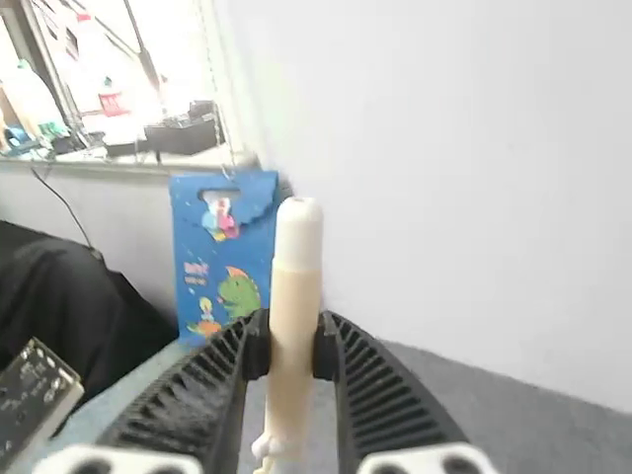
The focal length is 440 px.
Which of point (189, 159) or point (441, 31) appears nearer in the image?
point (441, 31)

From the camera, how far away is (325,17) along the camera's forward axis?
1.773 ft

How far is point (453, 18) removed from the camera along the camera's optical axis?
17.70 inches

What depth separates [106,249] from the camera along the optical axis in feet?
4.102

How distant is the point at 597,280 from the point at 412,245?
0.686ft

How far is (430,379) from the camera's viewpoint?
56.0cm

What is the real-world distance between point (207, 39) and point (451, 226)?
457 millimetres

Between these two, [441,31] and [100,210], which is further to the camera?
[100,210]

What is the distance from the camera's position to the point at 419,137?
0.518 meters

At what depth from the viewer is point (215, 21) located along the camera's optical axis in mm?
650

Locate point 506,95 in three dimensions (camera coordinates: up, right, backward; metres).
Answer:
(0.141, 0.180, -0.445)

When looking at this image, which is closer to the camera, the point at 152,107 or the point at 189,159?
the point at 189,159

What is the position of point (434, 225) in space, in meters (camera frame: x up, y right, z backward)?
(0.015, 0.136, -0.551)

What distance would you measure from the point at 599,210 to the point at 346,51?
1.078ft

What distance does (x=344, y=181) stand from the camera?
1.999 ft

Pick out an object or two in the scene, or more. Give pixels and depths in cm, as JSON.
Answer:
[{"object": "upright pen", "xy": [293, 296], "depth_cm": 12.2}]

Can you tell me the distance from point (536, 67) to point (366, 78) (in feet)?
0.616

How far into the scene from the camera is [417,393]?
9.4 centimetres
